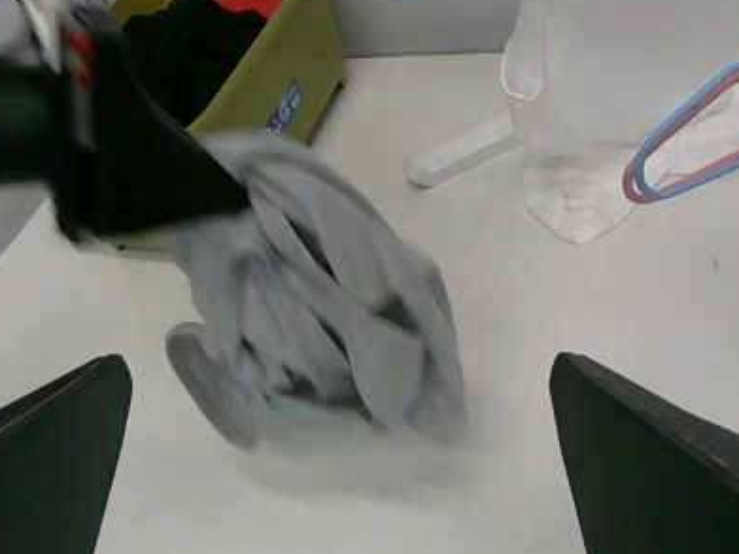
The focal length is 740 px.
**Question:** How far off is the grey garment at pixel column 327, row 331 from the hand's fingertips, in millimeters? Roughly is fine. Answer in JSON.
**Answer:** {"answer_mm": 278}

